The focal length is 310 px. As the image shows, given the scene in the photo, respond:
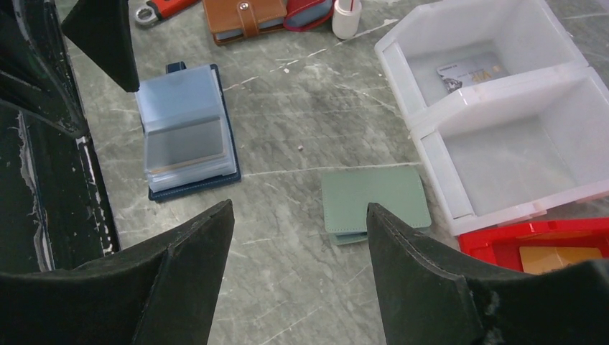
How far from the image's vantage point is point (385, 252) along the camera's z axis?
4.41 inches

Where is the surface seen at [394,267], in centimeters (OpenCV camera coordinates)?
(2.7, 3.1, 10.1)

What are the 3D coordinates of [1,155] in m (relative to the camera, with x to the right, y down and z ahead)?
(-0.366, -0.018, 0.366)

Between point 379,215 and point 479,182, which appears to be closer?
point 379,215

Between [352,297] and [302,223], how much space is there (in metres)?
0.091

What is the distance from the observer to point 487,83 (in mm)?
306

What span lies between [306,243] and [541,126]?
31.6cm

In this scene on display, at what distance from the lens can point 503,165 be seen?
359mm

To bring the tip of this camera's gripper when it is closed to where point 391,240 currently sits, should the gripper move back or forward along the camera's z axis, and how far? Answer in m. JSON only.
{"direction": "back", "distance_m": 0.045}

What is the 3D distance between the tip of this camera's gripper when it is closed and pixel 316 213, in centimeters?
19.8

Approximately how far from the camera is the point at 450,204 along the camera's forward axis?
0.310m

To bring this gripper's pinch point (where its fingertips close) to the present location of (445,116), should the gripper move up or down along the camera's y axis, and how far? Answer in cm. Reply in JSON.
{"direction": "up", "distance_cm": 7.3}

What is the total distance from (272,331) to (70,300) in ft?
0.951

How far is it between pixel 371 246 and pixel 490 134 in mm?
312

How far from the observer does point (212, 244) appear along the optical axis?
0.391 feet

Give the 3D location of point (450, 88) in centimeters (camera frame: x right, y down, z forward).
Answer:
(17.8, -10.5, 39.4)

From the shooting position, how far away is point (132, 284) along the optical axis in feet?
0.219

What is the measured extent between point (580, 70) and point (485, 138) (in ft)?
0.352

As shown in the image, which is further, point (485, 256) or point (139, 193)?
point (139, 193)

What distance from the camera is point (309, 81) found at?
0.402m

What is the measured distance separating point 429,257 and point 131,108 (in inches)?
16.42

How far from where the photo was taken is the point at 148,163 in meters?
0.340

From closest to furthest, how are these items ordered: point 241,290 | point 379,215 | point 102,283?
1. point 102,283
2. point 379,215
3. point 241,290

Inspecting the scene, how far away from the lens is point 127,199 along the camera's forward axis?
1.155 feet

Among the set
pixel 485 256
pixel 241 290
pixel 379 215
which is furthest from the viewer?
pixel 241 290

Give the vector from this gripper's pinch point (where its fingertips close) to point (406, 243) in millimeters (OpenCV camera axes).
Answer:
(35, 3, -55)
